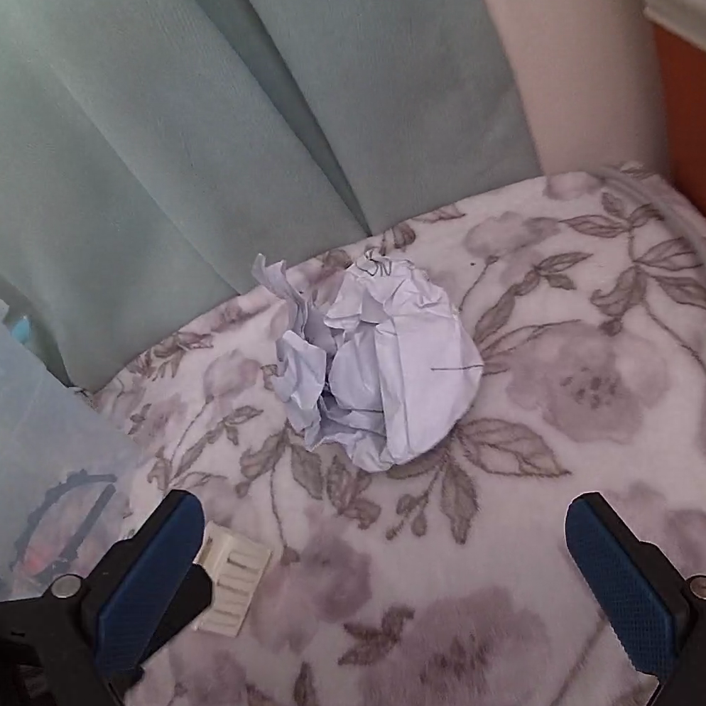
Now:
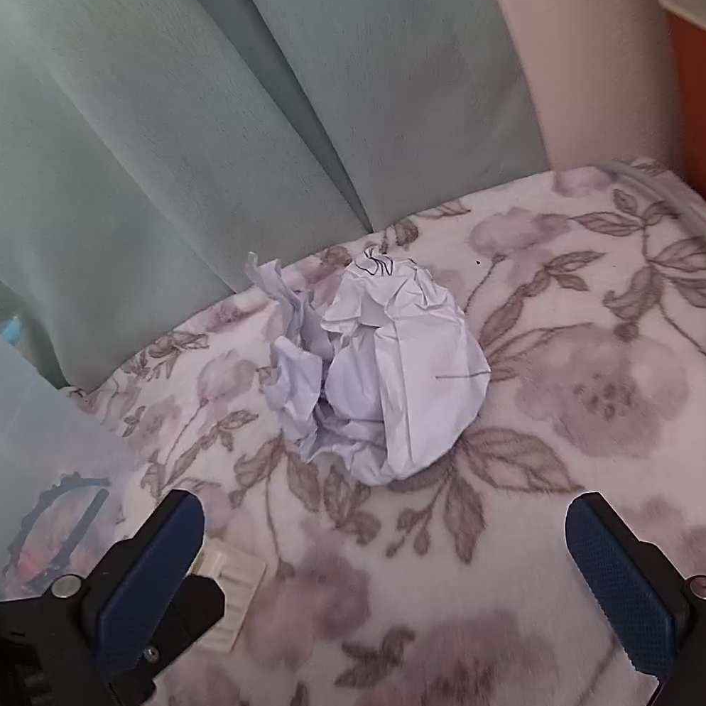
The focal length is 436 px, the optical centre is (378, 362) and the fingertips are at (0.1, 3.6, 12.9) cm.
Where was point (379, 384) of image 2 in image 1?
[379, 376]
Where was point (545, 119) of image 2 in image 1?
[536, 126]
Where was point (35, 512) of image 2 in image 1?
[42, 509]
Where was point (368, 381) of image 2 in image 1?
[369, 373]
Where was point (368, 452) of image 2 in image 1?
[368, 440]
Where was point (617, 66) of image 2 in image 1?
[605, 75]
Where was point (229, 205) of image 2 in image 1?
[234, 210]
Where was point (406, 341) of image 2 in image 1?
[404, 336]
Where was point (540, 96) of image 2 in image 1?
[532, 104]
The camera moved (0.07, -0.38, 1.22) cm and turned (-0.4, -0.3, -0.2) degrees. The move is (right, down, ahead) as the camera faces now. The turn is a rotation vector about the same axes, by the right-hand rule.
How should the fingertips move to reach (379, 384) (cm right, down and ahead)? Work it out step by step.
In image 1: (379, 376)
Lens distortion: small
With the camera's turn undone = (379, 376) rotated by (0.4, 0.3, 0.2) degrees = (381, 373)
Shift in y = 373 - 384 = -11 px
Pixels from centre = 373 - 362 = 11 px
Depth = (focal length * move down - pixels from centre * move ahead) / shift = (436 * (-0.38) - 11 * 1.22) / (-11) = (-165.68 - 13.42) / (-11) = -179.1 / (-11) = 16.3 cm
Right of the camera = (x - centre x) * depth / focal length = (379 - 378) * 16.3 / 436 = 0.0 cm
Down from the camera = (y - centre y) * depth / focal length = (384 - 362) * 16.3 / 436 = 0.8 cm
From the fingertips = (right, down, depth) - fingertips = (0.0, 0.8, 16.3) - (0.1, 3.6, 12.9) = (-0.1, -2.8, 3.4) cm
Would closing now pinch that exact spot? no
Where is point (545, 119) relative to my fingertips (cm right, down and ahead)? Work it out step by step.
In image 1: (536, 126)
Lens distortion: too large to triangulate
Depth ≈ 23.2 cm
Right of the camera ≈ 10.7 cm
Down from the camera ≈ -15.6 cm
From the fingertips = (right, down, depth) - fingertips = (10.7, -15.6, 23.2) - (0.1, 3.6, 12.9) = (10.6, -19.2, 10.3) cm
Would closing now pinch that exact spot? no
